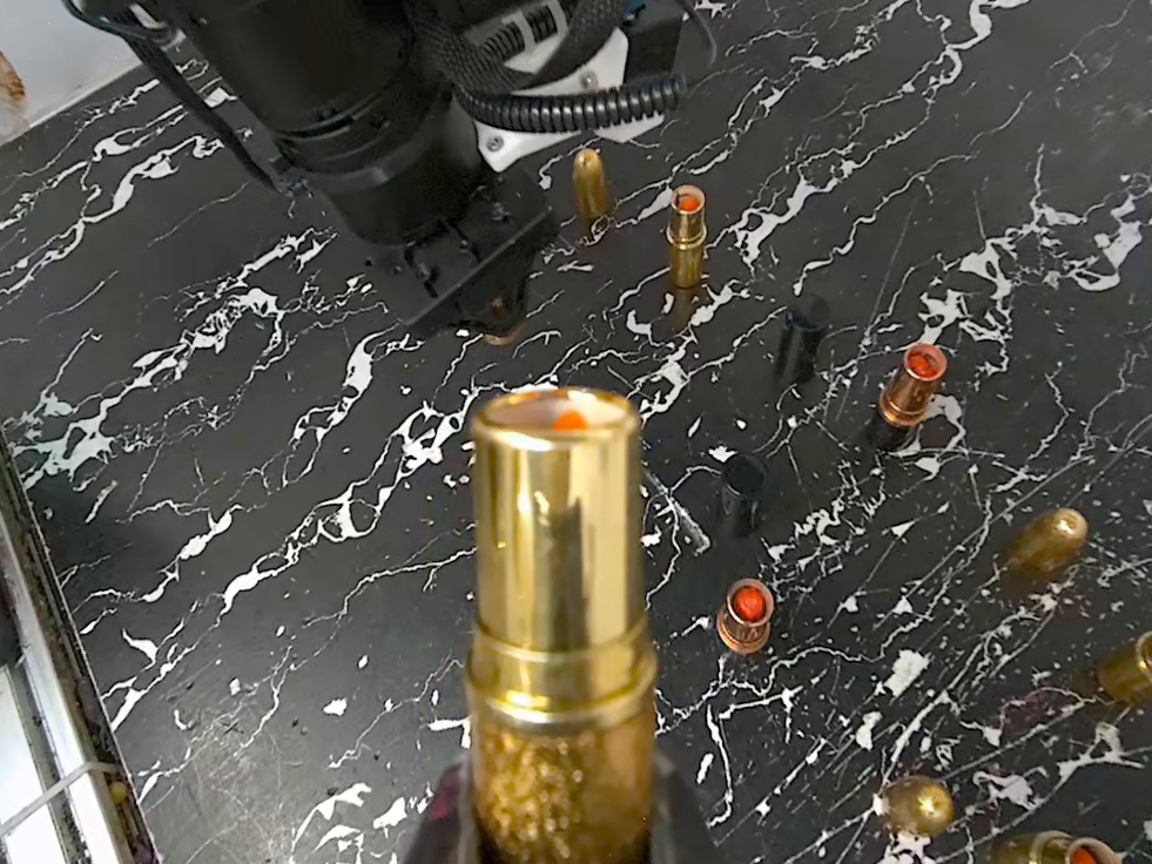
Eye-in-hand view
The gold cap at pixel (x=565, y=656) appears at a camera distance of 7 cm.
